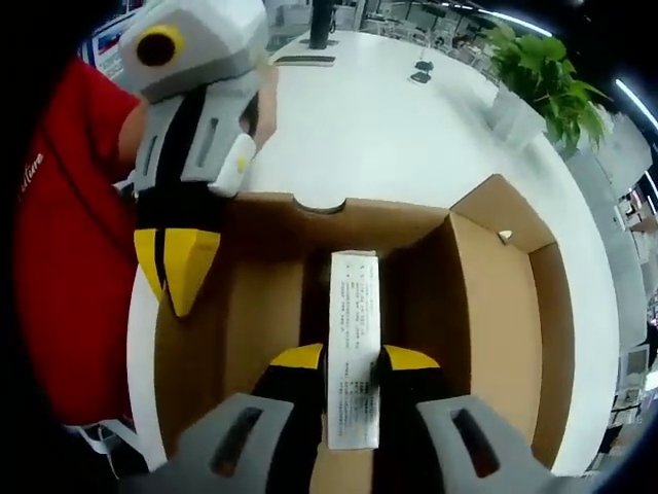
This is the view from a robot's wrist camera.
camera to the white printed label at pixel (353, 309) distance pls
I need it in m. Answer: 0.125 m from the camera.
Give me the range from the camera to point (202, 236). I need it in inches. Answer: The camera is 3.3 in from point (202, 236).
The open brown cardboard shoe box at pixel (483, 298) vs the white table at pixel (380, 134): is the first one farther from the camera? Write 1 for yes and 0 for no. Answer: 0
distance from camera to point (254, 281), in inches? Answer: Depth: 6.8 in.
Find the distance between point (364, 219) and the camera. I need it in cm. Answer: About 12.0 cm.
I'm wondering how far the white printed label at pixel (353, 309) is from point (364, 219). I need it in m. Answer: It's about 0.053 m.
